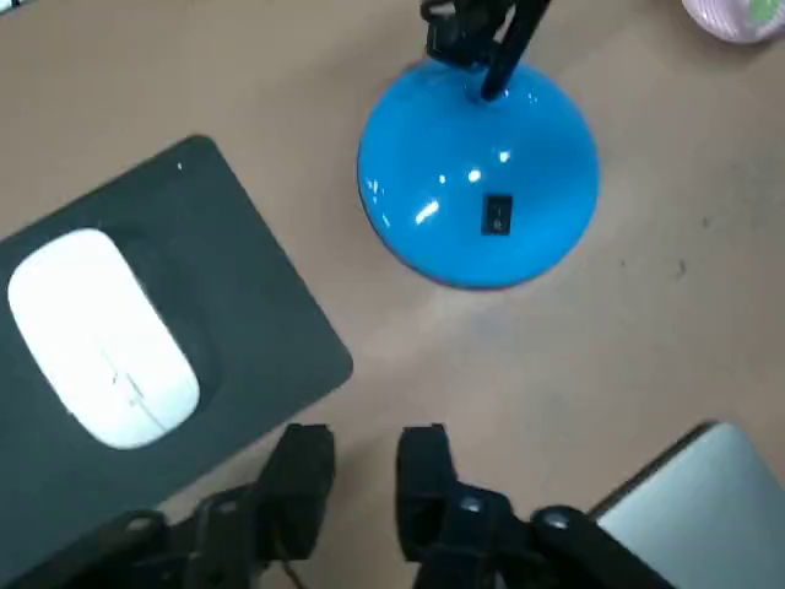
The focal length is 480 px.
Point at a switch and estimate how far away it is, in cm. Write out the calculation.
Location: (496, 215)
Endpoints: (495, 234), (498, 194)
Apparent size = √((498 − 495)² + (234 − 194)²) = 40 px
Actual size ≈ 2.0 cm
Depth = focal length × actual size / apparent size = 480 × 2.0 / 40 = 24.0 cm
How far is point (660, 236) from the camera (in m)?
0.28
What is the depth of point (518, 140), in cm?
27.3
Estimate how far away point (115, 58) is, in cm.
27.0
